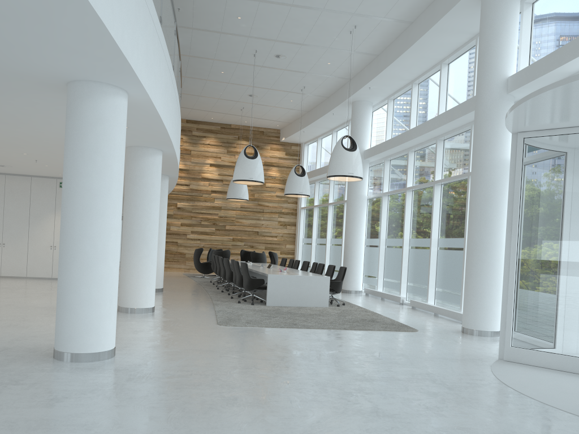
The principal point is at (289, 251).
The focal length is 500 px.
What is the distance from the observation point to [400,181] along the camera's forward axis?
14650 mm

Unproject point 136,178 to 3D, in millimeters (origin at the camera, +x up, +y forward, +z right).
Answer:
(1358, 9265, -2826)

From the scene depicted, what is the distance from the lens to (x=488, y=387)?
17.7 feet

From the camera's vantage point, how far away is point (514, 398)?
5068mm

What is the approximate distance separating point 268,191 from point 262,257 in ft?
17.2

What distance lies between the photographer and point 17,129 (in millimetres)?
8314

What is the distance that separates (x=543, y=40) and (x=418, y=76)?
4.91 m

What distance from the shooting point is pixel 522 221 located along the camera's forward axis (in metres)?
6.79

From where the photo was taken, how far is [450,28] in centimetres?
1051

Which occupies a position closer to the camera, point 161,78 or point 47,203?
point 161,78

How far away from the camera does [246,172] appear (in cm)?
1346

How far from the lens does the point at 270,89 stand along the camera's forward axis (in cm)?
1707

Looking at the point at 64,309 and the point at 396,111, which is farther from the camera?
the point at 396,111

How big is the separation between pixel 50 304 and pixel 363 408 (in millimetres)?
7588

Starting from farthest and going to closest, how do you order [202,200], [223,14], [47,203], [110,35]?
[202,200]
[47,203]
[223,14]
[110,35]

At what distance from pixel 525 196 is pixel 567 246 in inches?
33.2

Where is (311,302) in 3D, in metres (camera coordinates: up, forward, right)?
(-1.19, 11.73, 0.52)

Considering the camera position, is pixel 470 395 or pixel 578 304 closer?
pixel 470 395

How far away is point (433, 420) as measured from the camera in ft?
13.9

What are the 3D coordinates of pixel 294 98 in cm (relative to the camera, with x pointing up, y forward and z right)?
(549, 1798, 19)

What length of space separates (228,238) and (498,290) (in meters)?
15.1

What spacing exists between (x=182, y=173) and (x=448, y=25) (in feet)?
46.3

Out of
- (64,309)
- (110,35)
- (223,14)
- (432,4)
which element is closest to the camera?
(110,35)
